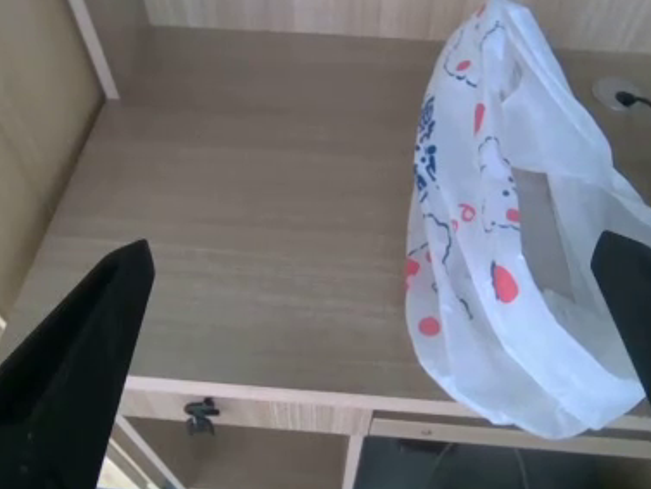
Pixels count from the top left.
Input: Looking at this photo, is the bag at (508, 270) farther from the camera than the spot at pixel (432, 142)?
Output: no
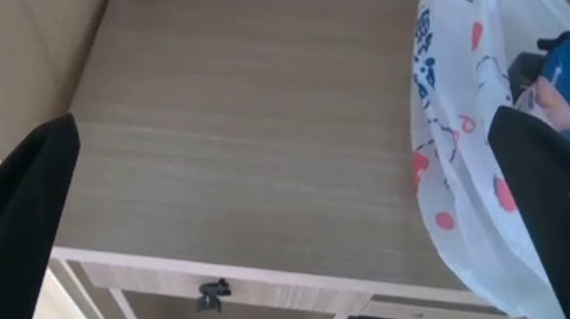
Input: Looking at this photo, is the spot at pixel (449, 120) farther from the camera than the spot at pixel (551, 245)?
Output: yes
